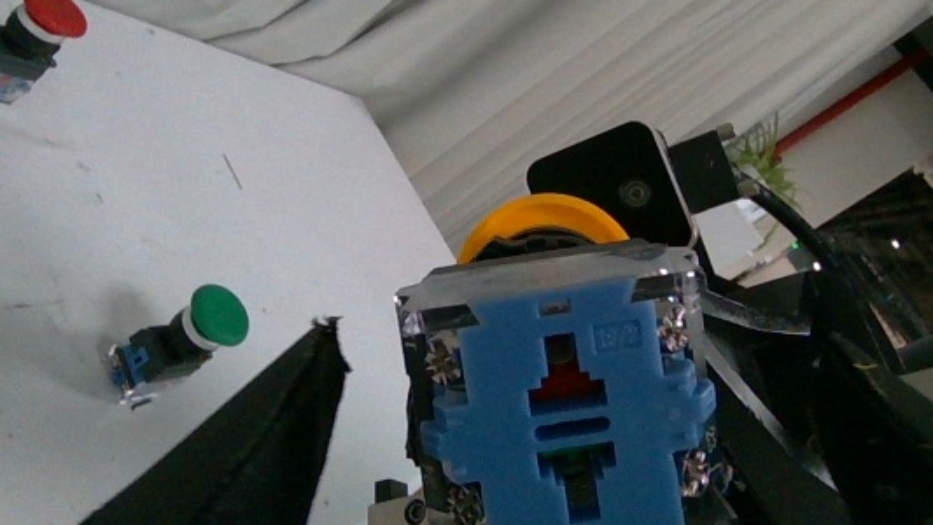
Along the approach axis only, how far from the fingertips to the red-capped button at (53, 11), in cm? A rough figure will do. Reply in plain English. -> Along where the gripper points, the separation between its tips and the red-capped button at (53, 11) is 33 centimeters.
The blue-labelled block at (503, 443): nearer than 1.2 centimeters to the end effector's fingertips? Answer yes or no. -> no
In order to align with the red-capped button at (53, 11), should the arm translate left or right? Reply in plain English. -> In this image, the red-capped button at (53, 11) sits on the gripper's left.
